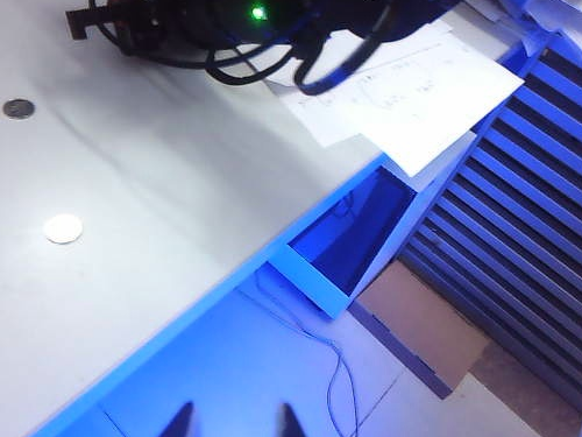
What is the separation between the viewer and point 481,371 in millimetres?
1192

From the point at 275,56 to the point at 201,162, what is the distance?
14.3 cm

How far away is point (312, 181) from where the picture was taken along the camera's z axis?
37.2 cm

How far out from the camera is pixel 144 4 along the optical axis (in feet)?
1.145

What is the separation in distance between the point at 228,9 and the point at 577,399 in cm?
120.8

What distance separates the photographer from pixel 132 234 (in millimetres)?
311

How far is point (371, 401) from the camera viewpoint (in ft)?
3.595

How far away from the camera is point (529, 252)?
105.1 cm

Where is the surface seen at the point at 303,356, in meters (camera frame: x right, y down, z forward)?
(0.026, 0.288, 1.121)

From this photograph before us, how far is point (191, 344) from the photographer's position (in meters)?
1.084

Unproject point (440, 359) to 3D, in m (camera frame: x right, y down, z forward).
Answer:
(0.320, 0.301, 1.148)

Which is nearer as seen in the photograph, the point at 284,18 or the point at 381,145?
the point at 284,18

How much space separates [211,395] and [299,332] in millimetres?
231

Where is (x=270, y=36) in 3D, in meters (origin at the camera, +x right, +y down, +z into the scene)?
(-0.011, -0.102, 0.292)

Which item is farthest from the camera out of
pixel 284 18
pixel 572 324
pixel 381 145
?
pixel 572 324

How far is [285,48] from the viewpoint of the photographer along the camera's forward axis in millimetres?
460

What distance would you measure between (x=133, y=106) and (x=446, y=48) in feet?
1.046

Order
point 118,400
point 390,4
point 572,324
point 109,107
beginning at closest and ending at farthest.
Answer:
point 390,4 → point 109,107 → point 118,400 → point 572,324

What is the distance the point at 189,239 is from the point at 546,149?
2.619 feet

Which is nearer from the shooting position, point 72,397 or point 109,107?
point 72,397

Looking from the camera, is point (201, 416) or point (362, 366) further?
point (362, 366)

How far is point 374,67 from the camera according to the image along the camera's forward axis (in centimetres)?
47.5

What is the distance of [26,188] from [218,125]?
0.441ft
